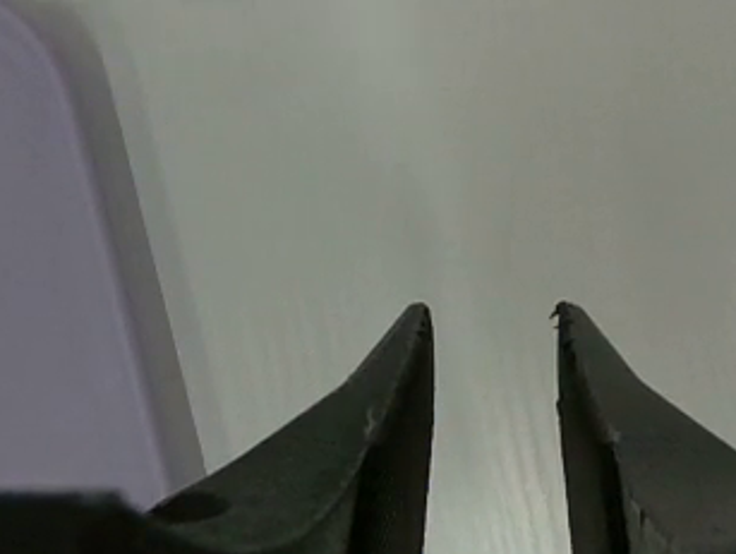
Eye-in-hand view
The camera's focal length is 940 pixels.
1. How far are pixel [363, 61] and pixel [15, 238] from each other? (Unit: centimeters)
9.0cm
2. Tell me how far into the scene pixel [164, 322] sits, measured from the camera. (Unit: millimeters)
227mm
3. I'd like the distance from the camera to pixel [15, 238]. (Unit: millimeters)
227mm
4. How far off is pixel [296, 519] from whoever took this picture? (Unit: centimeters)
7.6cm
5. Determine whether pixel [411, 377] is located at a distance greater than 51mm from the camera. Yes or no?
Yes
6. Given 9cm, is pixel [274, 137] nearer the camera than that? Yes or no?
No
